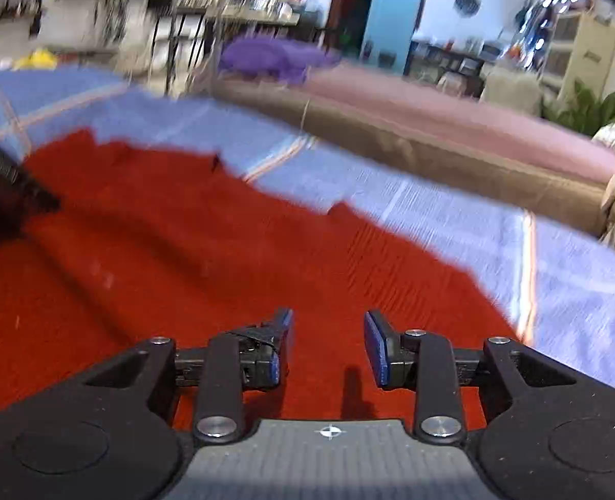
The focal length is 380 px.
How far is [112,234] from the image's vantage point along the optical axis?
26.8cm

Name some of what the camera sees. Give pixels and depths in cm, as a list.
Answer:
- red knit garment (177, 256): 26.0 cm

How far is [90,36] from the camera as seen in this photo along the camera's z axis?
7.976ft

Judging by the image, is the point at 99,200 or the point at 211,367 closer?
the point at 211,367

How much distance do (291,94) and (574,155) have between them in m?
0.79

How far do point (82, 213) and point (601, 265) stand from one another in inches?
21.61

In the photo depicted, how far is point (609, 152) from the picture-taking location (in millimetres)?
1006

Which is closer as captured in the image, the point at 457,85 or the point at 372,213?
the point at 372,213

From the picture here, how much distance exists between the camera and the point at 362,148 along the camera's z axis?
85.6 centimetres

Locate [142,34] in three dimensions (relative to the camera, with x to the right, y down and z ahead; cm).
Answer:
(-161.1, -199.2, 295.6)

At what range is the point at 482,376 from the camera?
8.5 cm

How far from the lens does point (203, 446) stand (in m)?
0.05

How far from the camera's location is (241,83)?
913mm

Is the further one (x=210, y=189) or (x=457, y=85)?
(x=457, y=85)

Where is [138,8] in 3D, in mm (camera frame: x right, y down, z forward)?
(-1613, -2163, 2748)

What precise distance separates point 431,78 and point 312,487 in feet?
14.88

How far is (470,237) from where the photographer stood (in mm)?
397

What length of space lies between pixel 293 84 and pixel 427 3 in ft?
13.00
